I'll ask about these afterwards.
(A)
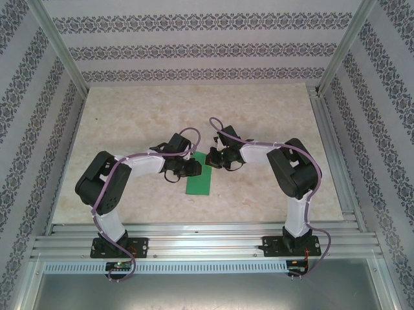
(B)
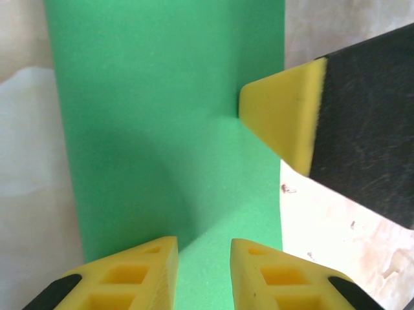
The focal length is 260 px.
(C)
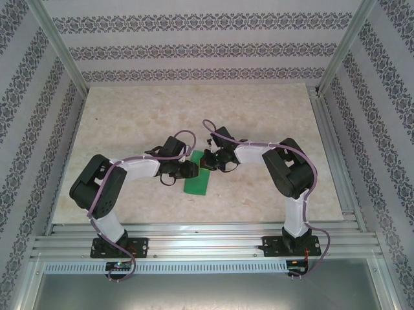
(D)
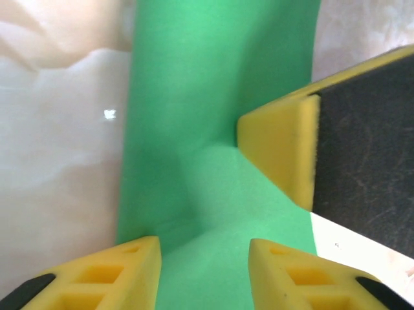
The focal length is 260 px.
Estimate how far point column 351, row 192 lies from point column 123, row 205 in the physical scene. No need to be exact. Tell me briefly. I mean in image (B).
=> They're about 3 inches apart.
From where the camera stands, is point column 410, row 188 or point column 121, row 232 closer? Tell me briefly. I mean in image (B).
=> Point column 410, row 188 is closer to the camera.
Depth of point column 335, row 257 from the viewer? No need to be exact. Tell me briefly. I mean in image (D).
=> Approximately 6 inches.
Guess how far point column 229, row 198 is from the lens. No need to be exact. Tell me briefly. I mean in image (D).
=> Depth: 4 inches.
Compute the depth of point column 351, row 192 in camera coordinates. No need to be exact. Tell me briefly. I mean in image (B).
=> 3 inches or so.
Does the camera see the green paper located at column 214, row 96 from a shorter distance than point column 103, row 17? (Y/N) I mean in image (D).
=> N
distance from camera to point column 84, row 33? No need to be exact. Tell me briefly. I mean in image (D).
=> I'd say 3 inches.
